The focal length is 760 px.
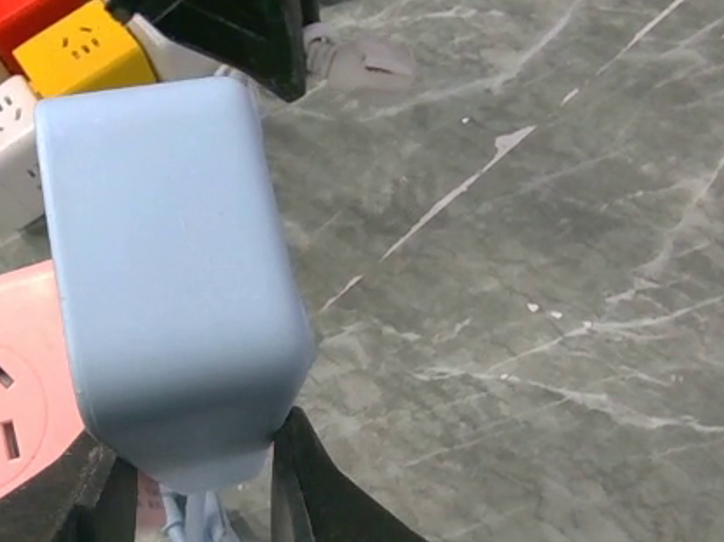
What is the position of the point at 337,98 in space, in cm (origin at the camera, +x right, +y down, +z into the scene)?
(-1.6, -9.7, 43.7)

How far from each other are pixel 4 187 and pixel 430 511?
281 mm

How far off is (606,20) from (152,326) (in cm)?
39.7

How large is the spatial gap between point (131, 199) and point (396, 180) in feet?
1.061

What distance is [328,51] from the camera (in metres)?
0.345

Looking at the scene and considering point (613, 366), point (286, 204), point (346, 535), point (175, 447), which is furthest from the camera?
point (286, 204)

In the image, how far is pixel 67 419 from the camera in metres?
0.142

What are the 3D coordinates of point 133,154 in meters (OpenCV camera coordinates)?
(-0.028, -0.014, 0.090)

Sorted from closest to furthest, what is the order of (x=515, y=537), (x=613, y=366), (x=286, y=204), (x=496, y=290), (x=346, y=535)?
(x=346, y=535) → (x=515, y=537) → (x=613, y=366) → (x=496, y=290) → (x=286, y=204)

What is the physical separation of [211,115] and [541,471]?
27.3 cm

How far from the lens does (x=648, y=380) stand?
0.340 metres

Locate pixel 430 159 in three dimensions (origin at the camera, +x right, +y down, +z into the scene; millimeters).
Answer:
(33, -57, 408)

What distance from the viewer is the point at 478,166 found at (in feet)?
1.316

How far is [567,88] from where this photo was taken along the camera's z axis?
16.23 inches

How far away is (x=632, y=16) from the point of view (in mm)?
425

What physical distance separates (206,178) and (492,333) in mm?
283

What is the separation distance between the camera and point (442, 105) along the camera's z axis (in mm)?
422

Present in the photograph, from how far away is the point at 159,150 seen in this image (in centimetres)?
9.1

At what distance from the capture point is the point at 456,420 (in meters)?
0.345

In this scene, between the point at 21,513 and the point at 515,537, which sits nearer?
the point at 21,513

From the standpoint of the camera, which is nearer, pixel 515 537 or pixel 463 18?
pixel 515 537

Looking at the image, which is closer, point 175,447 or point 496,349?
point 175,447

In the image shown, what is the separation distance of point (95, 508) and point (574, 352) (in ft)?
0.958
